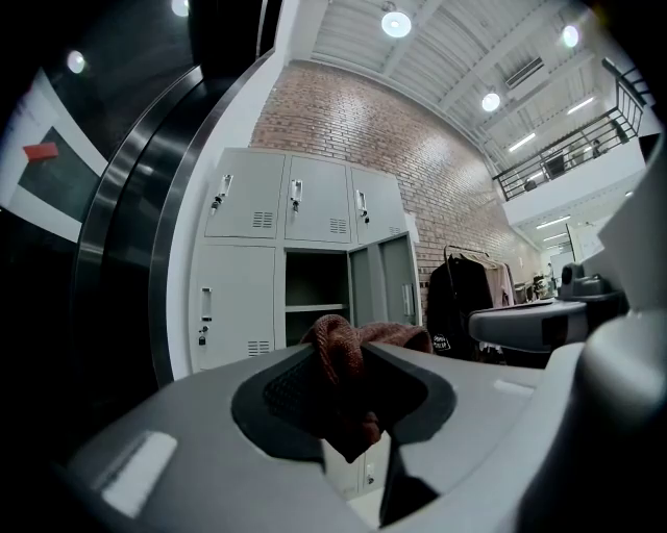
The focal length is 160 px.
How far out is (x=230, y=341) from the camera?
16.24 inches

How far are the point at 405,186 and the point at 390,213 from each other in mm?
977

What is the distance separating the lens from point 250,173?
0.542 meters

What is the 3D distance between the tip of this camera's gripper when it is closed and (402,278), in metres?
0.388

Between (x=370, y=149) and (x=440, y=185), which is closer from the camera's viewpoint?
(x=370, y=149)

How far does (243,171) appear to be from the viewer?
53.3 cm

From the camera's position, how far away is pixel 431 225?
1.436 meters

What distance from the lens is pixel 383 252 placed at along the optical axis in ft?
1.668

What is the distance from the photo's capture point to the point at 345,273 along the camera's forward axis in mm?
620

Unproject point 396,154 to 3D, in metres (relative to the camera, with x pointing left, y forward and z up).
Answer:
(-0.693, 1.500, 1.252)

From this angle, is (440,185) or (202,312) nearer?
(202,312)

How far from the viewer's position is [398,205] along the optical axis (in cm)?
76.8

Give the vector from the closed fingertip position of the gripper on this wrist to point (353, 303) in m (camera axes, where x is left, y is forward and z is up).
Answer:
(-0.062, 0.470, -0.092)

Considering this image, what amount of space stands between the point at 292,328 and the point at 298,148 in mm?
1346

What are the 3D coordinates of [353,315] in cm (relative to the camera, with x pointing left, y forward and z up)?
(-7.0, 56.9, -19.1)

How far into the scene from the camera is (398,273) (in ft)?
1.509

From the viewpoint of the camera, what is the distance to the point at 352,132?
1352 mm

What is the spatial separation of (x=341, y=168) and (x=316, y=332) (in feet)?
2.583

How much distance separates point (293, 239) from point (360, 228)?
283mm

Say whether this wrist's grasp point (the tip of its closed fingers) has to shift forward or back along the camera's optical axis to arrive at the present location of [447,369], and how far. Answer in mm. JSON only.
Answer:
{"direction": "back", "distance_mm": 55}

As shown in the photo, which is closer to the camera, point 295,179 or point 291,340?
point 295,179

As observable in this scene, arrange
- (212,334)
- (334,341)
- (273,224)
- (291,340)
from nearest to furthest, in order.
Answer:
(334,341) < (212,334) < (273,224) < (291,340)

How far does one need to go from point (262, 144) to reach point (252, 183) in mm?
854

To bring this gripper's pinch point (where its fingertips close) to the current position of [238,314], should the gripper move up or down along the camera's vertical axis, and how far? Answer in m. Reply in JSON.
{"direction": "down", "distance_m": 0.106}

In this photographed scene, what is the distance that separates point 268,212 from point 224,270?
0.832ft

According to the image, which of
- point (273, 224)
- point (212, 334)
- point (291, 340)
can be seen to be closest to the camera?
point (212, 334)

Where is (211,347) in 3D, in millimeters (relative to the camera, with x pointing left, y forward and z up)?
(390, 386, -259)
